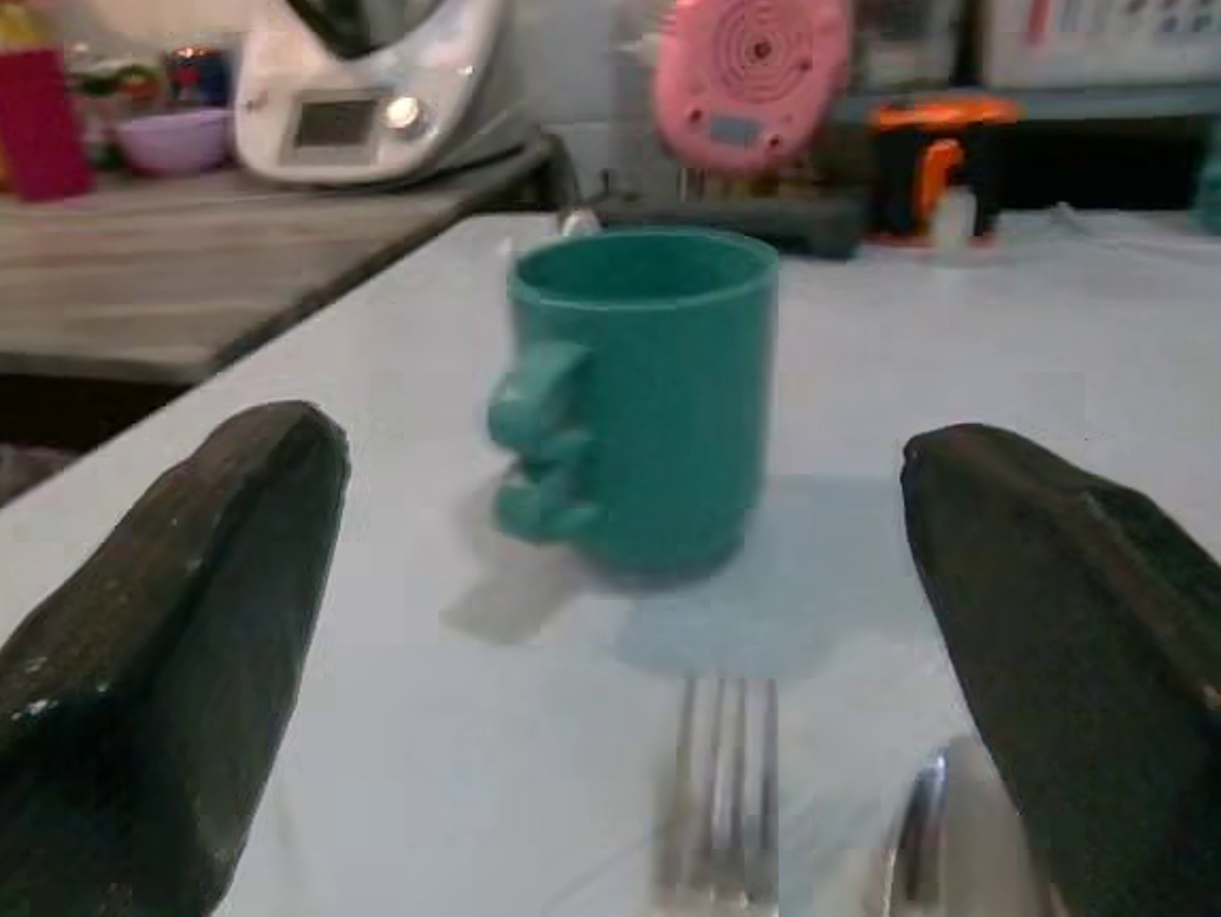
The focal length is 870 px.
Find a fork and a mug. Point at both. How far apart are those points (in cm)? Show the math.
Fork: at (722, 786), depth: about 18.8 cm
Mug: at (641, 401), depth: about 22.1 cm
Difference across the image: about 8.5 cm
Depth difference = 22.1 - 18.8 = 3.3 cm
Distance = sqrt(difference across the image^2 + depth difference^2) = sqrt(8.5^2 + 3.3^2) = 9.1 cm
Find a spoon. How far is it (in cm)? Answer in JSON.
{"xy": [949, 837], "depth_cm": 15.4}
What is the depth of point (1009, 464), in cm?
8.4
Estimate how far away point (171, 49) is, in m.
1.055
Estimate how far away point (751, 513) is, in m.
0.261
